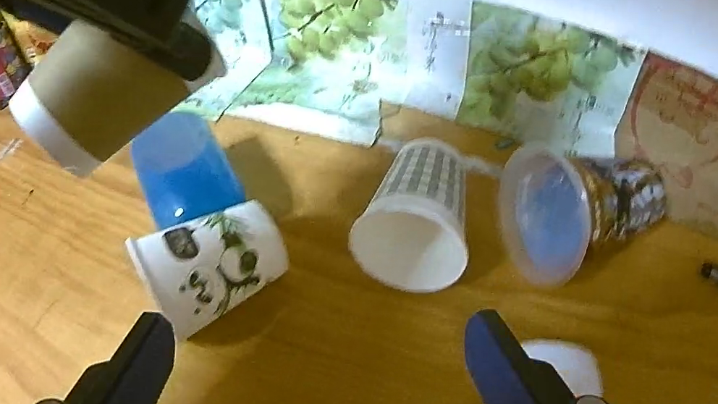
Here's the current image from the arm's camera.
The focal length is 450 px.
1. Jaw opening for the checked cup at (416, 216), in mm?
~63 mm.
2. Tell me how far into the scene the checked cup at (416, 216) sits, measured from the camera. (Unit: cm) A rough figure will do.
~24 cm.
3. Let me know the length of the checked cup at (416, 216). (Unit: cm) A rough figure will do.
~10 cm.
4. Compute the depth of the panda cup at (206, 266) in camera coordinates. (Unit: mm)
~242 mm.
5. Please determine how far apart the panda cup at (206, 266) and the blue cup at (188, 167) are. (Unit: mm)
~92 mm.
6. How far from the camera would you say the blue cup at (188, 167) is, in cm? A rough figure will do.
~30 cm.
